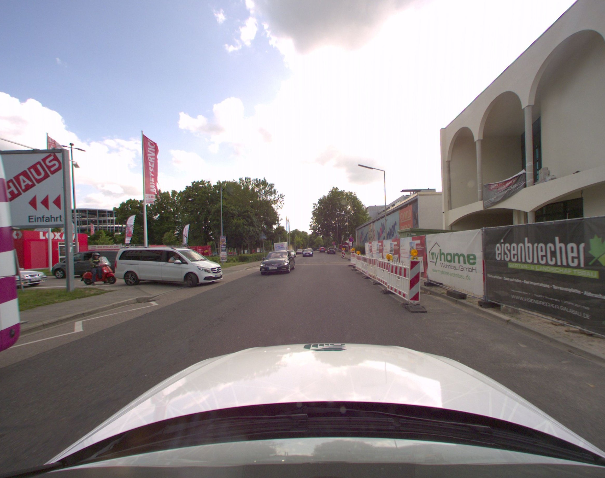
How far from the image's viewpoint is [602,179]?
9.40m

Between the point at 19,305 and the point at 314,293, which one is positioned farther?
the point at 314,293

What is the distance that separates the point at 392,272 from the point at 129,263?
41.2 feet

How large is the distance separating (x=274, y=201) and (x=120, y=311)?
55.8 m

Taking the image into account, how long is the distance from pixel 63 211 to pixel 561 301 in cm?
3255

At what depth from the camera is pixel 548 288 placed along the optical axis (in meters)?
4.35

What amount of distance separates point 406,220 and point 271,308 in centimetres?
2975

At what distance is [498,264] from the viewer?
5.61 metres

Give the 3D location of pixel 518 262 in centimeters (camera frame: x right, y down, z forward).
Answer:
(455, 49, 498)

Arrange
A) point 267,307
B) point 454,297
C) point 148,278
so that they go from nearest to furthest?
1. point 267,307
2. point 454,297
3. point 148,278

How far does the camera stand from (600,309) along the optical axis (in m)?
3.39

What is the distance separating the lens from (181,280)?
41.7 ft

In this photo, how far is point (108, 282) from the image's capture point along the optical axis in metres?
14.3

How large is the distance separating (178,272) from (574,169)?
2054cm

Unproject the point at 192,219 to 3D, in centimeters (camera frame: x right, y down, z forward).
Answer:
(-2904, -495, 7007)

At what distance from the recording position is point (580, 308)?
12.2 feet

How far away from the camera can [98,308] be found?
804cm

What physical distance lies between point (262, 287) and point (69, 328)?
18.9 feet

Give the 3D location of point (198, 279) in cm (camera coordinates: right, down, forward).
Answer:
(-518, 200, 1309)

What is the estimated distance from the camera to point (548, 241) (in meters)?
4.31

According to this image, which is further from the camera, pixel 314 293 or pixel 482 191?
pixel 482 191

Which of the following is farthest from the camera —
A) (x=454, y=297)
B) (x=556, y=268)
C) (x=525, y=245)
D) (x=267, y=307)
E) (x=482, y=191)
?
(x=482, y=191)

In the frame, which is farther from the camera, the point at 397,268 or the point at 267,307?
the point at 397,268
